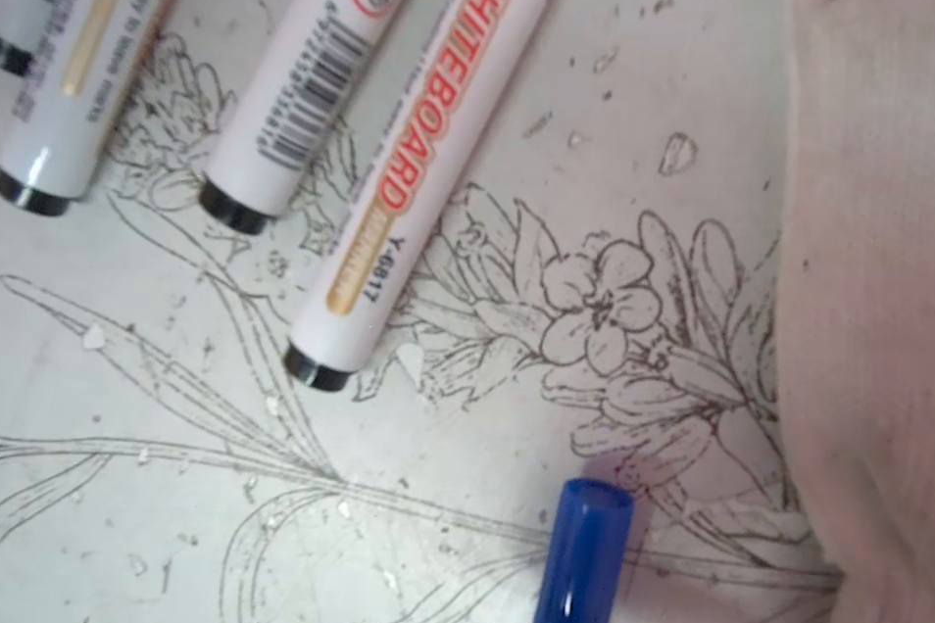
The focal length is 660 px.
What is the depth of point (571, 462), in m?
0.120
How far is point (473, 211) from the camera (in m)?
0.116
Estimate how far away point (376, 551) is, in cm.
13.1
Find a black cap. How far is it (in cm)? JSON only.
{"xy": [240, 217], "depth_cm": 11.3}
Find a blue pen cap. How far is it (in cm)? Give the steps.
Position in the image: (593, 507)
Edge pixels: (543, 583), (615, 599)
Apparent size = √((615 - 543)² + (599 - 583)²) = 74 px
Physical size ≈ 1.2 cm
Distance = focal length · physical size / apparent size = 660 · 1.2 / 74 = 10.7 cm
